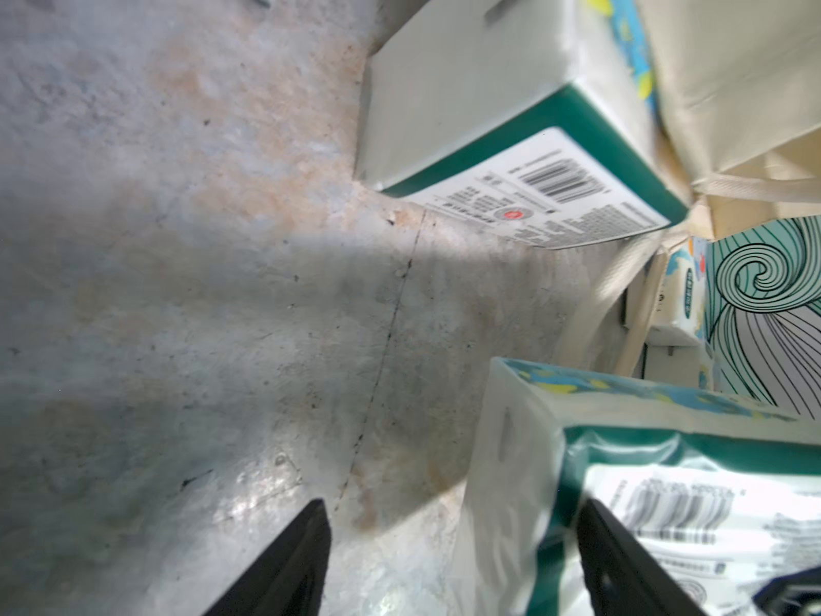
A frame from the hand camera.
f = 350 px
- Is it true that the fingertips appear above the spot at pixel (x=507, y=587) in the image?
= yes
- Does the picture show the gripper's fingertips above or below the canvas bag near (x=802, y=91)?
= below
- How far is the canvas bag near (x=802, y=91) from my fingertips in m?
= 0.165
